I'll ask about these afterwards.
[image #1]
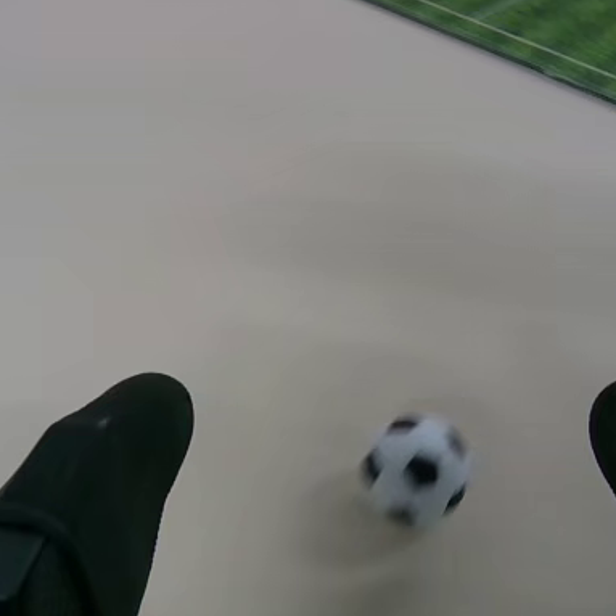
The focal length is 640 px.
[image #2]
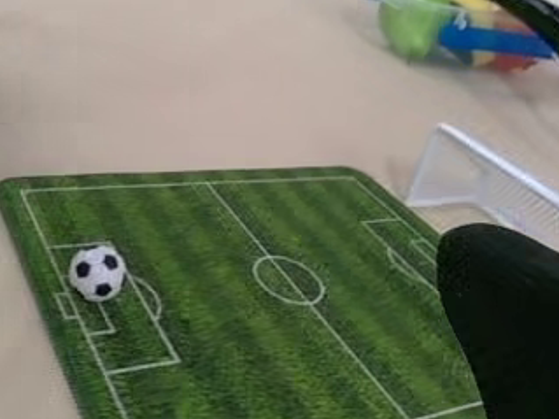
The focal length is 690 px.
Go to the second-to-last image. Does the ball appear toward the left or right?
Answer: right
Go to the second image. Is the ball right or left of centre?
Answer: left
